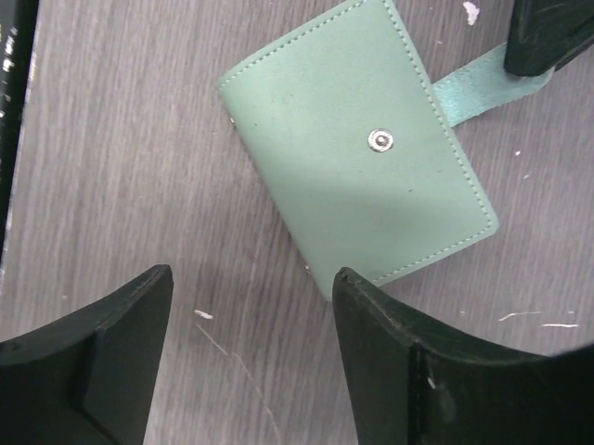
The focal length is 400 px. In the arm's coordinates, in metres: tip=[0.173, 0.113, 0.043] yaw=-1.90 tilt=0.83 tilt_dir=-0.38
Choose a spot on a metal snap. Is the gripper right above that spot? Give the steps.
Metal snap: pixel (380, 138)
Spot straight below the gripper: (245, 262)
Offset right in the picture ≈ 0.052 m
Offset up in the picture ≈ 0.053 m
Picture right, in the arm's axes = (cos(yaw), sin(yaw)) = (cos(-1.90), sin(-1.90)) = (-0.323, -0.946)
Picture up, in the arm's axes = (-sin(yaw), cos(yaw)) = (0.946, -0.323)
Move = offset right * picture right + offset up * picture up = 0.052 * (-0.323, -0.946) + 0.053 * (0.946, -0.323) = (0.033, -0.066) m
New position = tip + move = (0.173, 0.113) + (0.033, -0.066) = (0.206, 0.047) m
Length of the move = sqrt(0.033^2 + (-0.066)^2) = 0.074 m
Lined up (within 0.02 m)? 0.074 >= 0.02, so no
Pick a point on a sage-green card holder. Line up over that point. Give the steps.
Sage-green card holder: pixel (342, 124)
Spot straight below the gripper: (245, 262)
Offset right in the picture ≈ 0.036 m
Offset up in the picture ≈ 0.058 m
Picture right, in the arm's axes = (cos(yaw), sin(yaw)) = (cos(-1.90), sin(-1.90)) = (-0.323, -0.946)
Picture up, in the arm's axes = (-sin(yaw), cos(yaw)) = (0.946, -0.323)
Move = offset right * picture right + offset up * picture up = 0.036 * (-0.323, -0.946) + 0.058 * (0.946, -0.323) = (0.043, -0.053) m
New position = tip + move = (0.173, 0.113) + (0.043, -0.053) = (0.216, 0.060) m
Length of the move = sqrt(0.043^2 + (-0.053)^2) = 0.068 m
Lined up already (within 0.02 m)? 0.068 >= 0.02, so no
